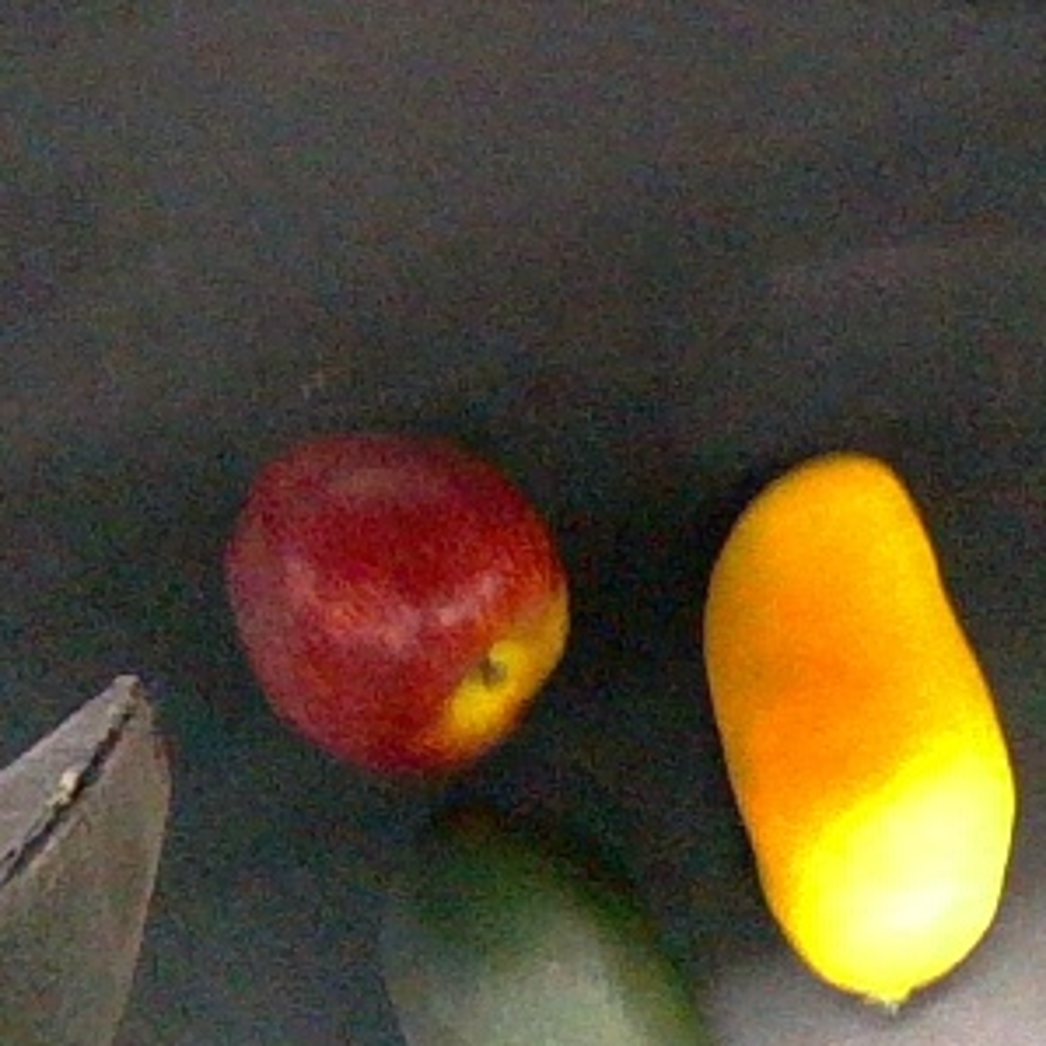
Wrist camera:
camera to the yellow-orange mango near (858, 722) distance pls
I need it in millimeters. ~263 mm
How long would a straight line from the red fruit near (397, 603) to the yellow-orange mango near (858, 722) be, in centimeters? ~9.2 cm
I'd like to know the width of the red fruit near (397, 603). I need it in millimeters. ~74 mm
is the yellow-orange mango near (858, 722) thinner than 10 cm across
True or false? True
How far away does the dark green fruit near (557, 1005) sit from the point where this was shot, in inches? ~10.1 in
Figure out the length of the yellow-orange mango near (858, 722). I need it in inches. ~4.1 in
